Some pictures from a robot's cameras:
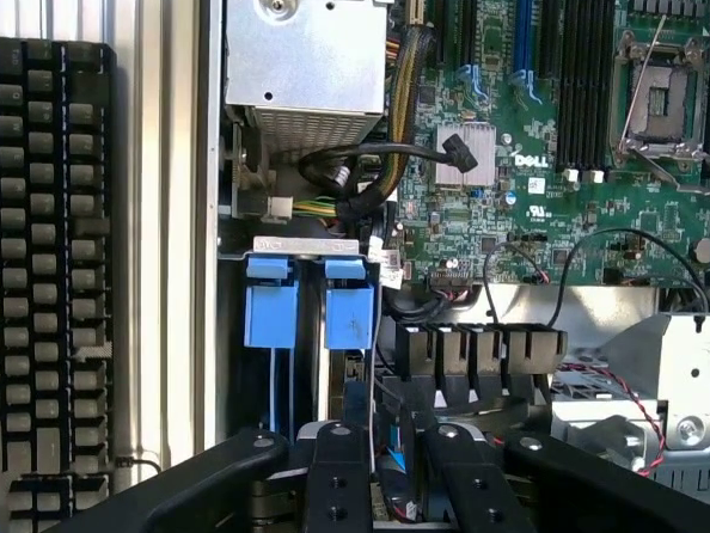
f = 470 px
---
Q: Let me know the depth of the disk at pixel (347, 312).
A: About 202 mm.
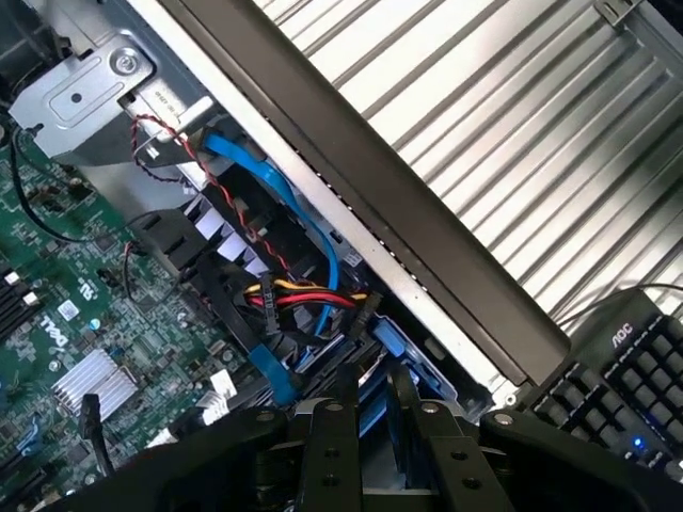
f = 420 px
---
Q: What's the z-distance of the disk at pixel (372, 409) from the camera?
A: About 226 mm.
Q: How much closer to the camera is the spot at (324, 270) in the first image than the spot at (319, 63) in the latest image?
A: 179 mm.
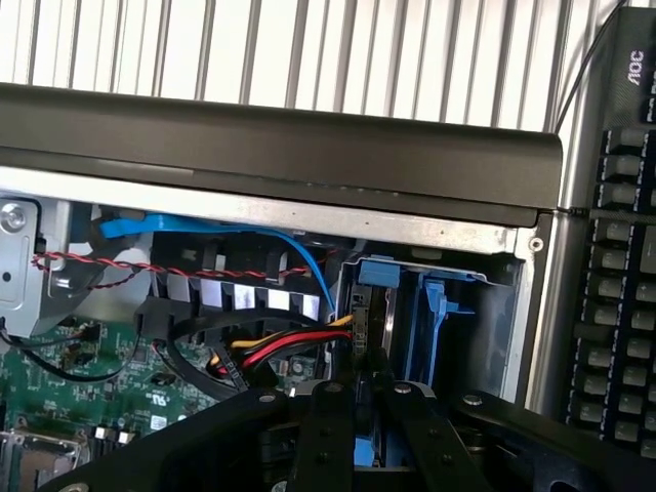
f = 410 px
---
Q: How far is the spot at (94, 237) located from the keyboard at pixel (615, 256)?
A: About 316 mm.
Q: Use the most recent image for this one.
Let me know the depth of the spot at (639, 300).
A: About 269 mm.
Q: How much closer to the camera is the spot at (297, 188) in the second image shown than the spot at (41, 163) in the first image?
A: 101 mm.
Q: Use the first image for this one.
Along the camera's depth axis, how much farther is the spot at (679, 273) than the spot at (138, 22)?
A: About 54 mm.
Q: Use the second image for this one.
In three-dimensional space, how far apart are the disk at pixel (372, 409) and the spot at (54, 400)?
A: About 248 mm.
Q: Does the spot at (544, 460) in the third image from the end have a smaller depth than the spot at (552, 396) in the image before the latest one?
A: Yes.
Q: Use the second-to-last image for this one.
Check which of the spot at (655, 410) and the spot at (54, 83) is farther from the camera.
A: The spot at (655, 410).
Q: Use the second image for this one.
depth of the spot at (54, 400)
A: About 311 mm.
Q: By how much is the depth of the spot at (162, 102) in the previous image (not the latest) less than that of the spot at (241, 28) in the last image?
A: 77 mm.
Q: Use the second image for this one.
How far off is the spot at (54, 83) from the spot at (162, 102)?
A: About 66 mm.
